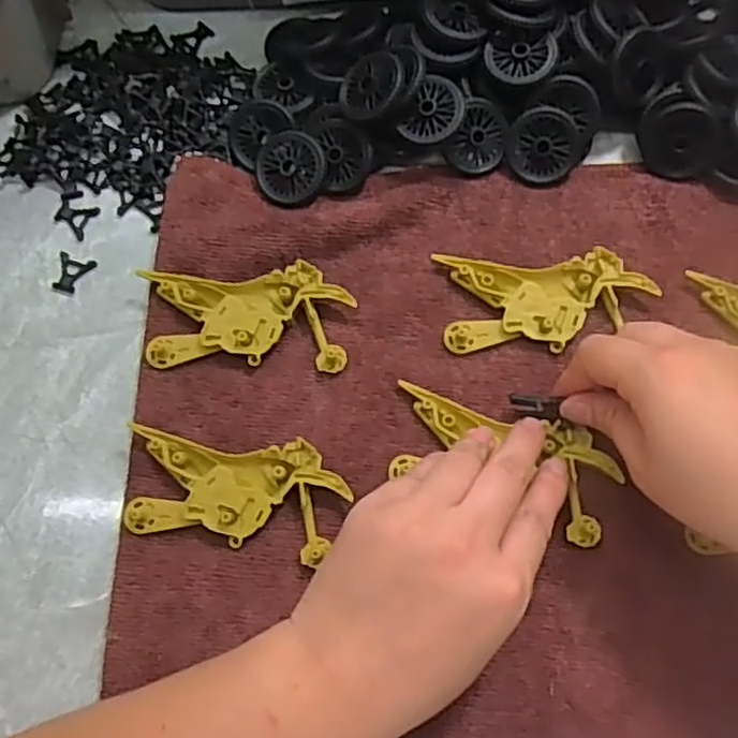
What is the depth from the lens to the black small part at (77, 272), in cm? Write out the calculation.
Edge pixels: (67, 253), (56, 291)
Real size across the line of sight ≈ 2.1 cm
Size in the image = √((67 - 56)² + (291 - 253)²) = 40 px
Focal length ≈ 740 px
Depth = focal length × real size / size in the image = 740 × 2.1 / 40 = 38.9 cm
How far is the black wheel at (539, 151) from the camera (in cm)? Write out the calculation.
Edge pixels: (543, 106), (543, 186)
Real size across the line of sight ≈ 4.2 cm
Size in the image = 186 - 106 = 80 px
Depth = focal length × real size / size in the image = 740 × 4.2 / 80 = 38.9 cm
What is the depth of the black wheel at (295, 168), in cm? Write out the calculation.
Edge pixels: (291, 129), (291, 208)
Real size across the line of sight ≈ 4.1 cm
Size in the image = 208 - 129 = 79 px
Depth = focal length × real size / size in the image = 740 × 4.1 / 79 = 38.4 cm
